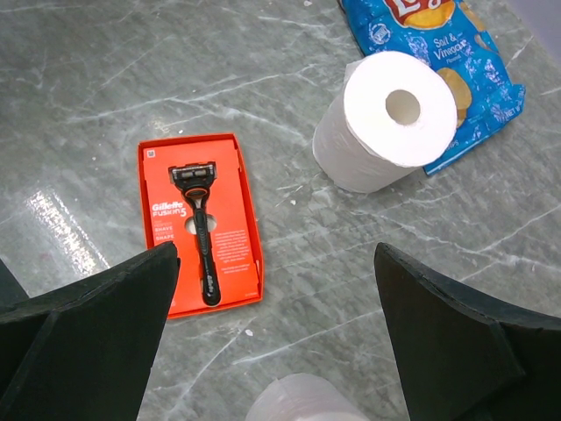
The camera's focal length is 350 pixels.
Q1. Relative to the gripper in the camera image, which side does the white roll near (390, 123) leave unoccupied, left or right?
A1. left

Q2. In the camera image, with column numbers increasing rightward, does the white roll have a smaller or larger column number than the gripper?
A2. larger

